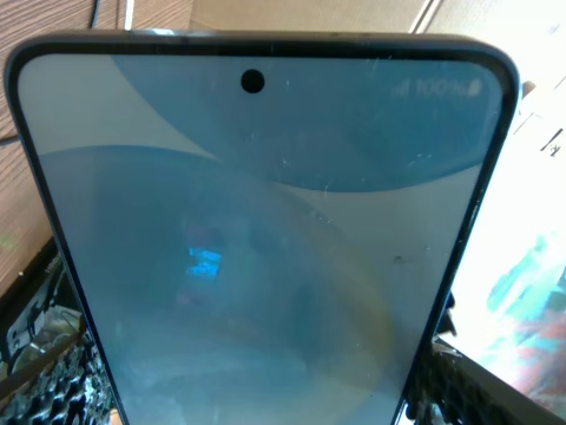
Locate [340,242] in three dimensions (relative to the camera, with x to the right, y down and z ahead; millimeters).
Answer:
(10, 5, 70)

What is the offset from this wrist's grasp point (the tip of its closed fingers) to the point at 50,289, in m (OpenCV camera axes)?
(-0.255, 0.053, 0.319)

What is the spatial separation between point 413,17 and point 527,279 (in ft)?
2.886

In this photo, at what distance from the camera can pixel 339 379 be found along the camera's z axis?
8.6 centimetres

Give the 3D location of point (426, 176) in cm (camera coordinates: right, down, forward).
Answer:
(2.3, -0.6, 6.4)

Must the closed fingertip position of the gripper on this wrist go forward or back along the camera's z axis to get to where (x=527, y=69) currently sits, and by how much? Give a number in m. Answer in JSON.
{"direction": "forward", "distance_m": 0.714}

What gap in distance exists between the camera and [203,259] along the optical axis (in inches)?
2.82

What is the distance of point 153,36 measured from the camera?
54mm

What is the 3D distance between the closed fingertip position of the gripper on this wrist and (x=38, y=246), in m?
0.426

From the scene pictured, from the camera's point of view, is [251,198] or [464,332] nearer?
[251,198]

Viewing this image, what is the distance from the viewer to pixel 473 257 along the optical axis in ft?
3.828

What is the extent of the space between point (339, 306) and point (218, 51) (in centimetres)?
5.1

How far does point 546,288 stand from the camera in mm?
1212

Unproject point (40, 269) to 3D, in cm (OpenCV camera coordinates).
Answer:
(-27.4, 6.5, 41.7)

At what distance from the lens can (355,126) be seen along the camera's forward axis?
0.060 m

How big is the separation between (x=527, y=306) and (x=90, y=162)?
4.897 ft

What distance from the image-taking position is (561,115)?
34.12 inches

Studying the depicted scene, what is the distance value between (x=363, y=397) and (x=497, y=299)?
1.374m

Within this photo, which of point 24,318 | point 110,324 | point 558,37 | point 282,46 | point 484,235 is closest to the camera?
point 282,46

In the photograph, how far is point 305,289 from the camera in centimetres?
7.5

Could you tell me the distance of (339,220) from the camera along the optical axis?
0.222 feet

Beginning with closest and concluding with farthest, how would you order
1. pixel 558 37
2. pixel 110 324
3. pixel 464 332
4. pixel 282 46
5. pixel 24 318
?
pixel 282 46
pixel 110 324
pixel 24 318
pixel 558 37
pixel 464 332

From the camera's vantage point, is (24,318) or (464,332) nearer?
(24,318)

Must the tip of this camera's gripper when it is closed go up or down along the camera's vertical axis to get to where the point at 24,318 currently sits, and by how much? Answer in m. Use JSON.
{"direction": "down", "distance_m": 0.078}

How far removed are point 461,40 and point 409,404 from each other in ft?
0.269

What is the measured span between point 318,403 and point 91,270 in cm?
6.0
